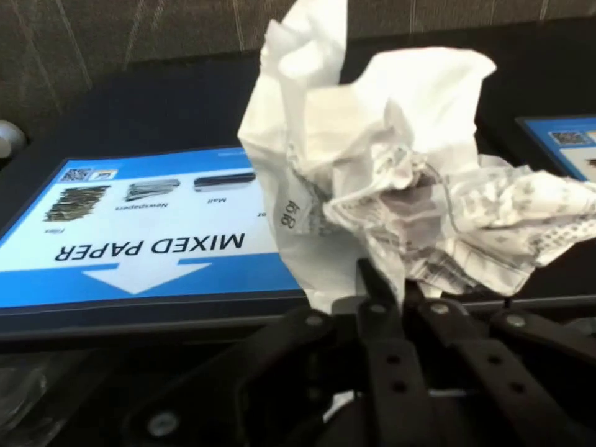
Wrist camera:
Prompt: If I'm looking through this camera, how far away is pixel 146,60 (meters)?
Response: 0.811 m

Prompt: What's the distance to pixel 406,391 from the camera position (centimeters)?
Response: 8.7 cm

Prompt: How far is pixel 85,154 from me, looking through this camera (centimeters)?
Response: 48.8 cm

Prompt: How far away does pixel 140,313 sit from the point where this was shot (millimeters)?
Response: 291 mm

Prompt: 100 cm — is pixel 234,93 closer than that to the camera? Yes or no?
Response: Yes

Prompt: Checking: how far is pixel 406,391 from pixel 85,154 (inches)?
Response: 19.0 in

